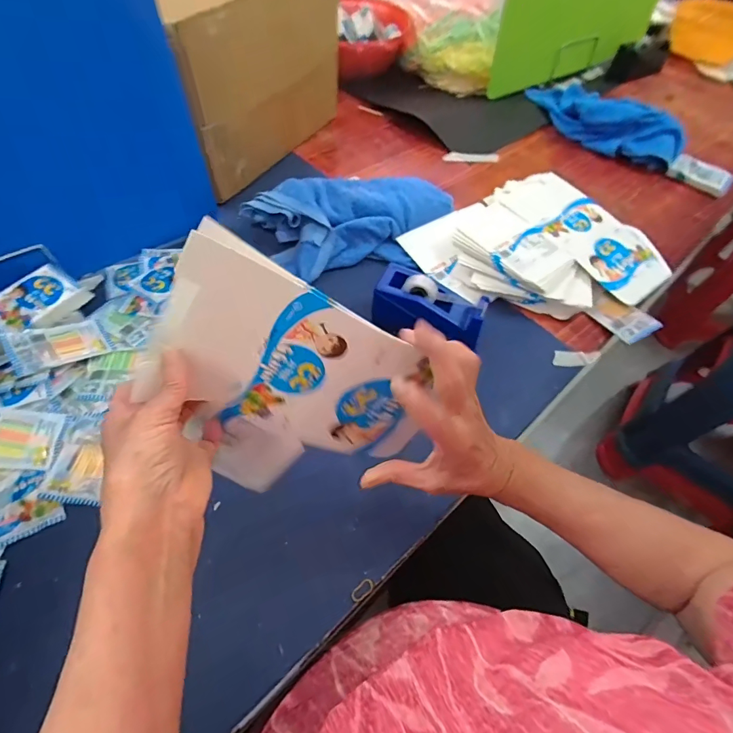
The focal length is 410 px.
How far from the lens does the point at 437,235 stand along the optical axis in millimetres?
672

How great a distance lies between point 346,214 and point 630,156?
25.07 inches

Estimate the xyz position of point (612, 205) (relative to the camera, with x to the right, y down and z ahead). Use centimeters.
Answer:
(51.7, -33.8, 87.1)

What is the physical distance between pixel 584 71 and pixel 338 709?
145.5 centimetres

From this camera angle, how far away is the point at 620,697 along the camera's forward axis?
8.61 inches

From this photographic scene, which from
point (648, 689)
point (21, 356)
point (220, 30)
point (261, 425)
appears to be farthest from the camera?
point (220, 30)

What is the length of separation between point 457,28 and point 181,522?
3.991 feet

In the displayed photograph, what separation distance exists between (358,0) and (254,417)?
116.9cm

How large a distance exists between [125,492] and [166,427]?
0.04 m

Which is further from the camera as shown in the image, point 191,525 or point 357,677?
point 357,677

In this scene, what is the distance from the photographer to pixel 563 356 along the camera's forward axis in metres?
0.57

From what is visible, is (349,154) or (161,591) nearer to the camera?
(161,591)

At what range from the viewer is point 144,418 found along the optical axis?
0.881 ft

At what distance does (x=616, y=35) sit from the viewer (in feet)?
3.92

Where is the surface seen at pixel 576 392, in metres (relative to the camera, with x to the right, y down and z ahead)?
(0.809, 0.100, 1.596)

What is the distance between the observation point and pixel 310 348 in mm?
316

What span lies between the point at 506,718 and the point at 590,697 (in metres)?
0.05

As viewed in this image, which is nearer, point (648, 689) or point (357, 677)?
point (648, 689)

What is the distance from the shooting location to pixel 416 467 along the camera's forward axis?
33.9cm

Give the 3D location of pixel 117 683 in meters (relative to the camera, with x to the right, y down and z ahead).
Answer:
(-0.130, 0.165, 0.216)

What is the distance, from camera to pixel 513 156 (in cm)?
85.2

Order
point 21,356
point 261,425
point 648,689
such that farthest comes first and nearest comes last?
point 21,356 → point 261,425 → point 648,689

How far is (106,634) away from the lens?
0.22 meters
